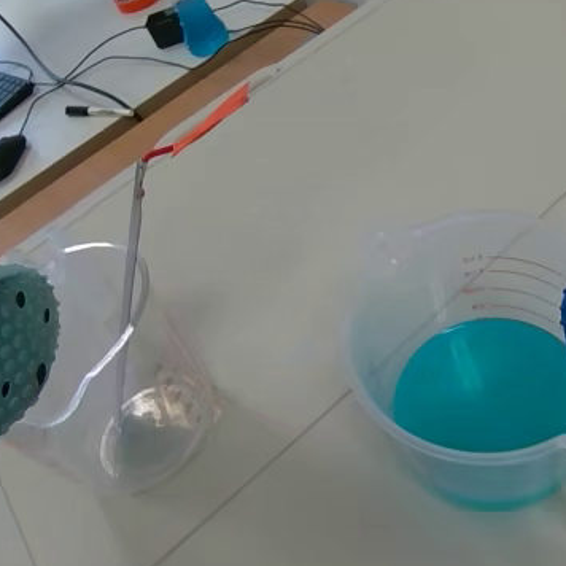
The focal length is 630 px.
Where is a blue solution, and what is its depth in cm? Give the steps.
Position in the image: (204, 32)
Edge pixels: (183, 36), (214, 14)
Apparent size = √((214 − 183)² + (36 − 14)²) = 38 px
Real size ≈ 5.9 cm
Depth = focal length × real size ÷ apparent size = 630 × 5.9 ÷ 38 = 97.8 cm
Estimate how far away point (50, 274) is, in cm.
28.7
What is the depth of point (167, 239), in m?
0.41
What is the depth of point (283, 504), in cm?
27.9
